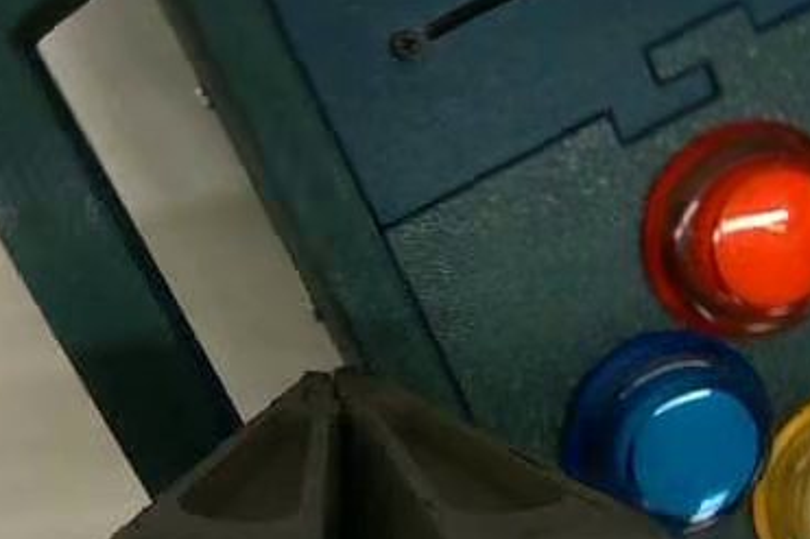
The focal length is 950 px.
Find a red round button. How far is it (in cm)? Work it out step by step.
Pixel: (747, 230)
Edge pixels: (749, 123), (749, 332)
Apparent size = 332 − 123 = 209 px
Physical size ≈ 3.1 cm
Distance from the camera = focal length × physical size / apparent size = 950 × 3.1 / 209 = 14.1 cm
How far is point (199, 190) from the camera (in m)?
0.22
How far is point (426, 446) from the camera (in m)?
0.10
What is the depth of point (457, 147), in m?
0.14
